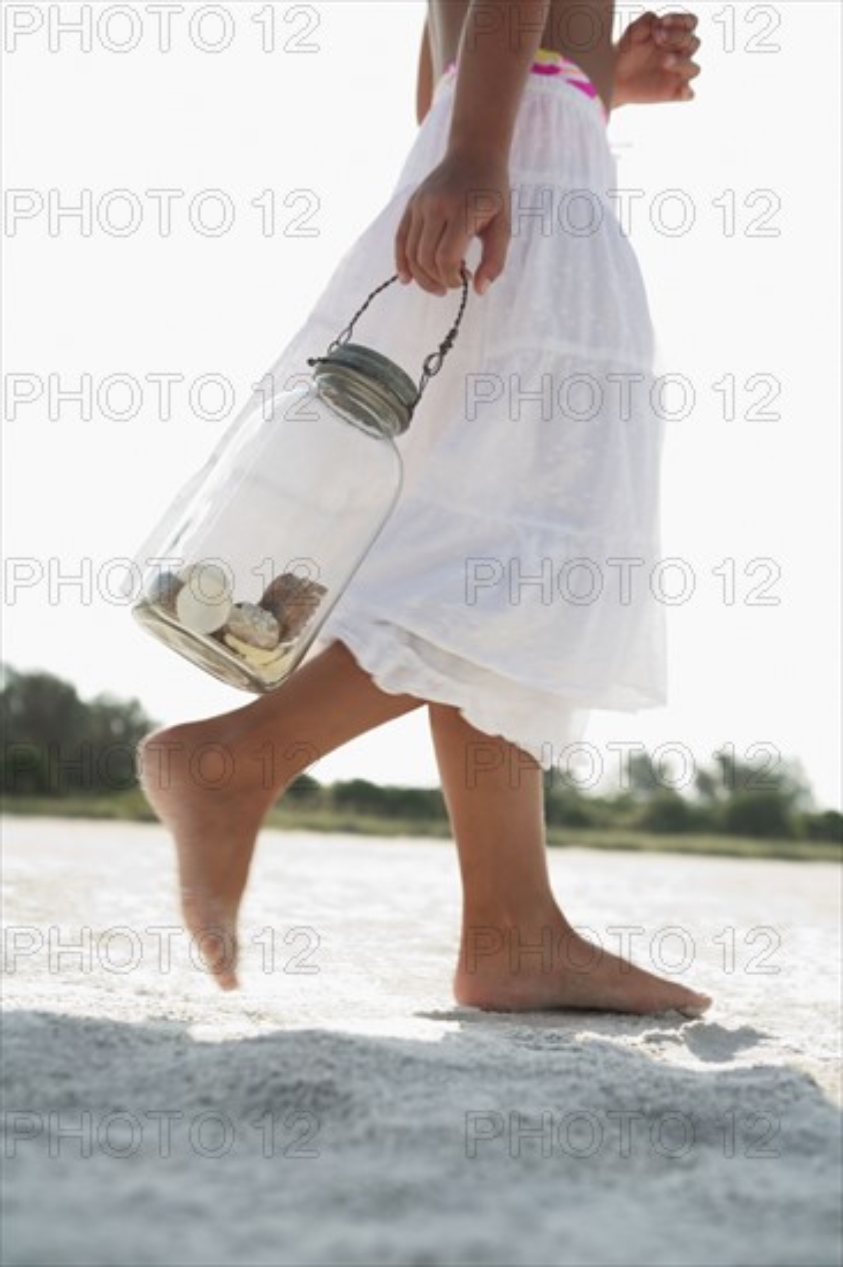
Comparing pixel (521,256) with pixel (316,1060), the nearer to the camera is pixel (316,1060).
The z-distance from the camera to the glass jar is 1.96 m.
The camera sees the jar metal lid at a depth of 1.82 m.
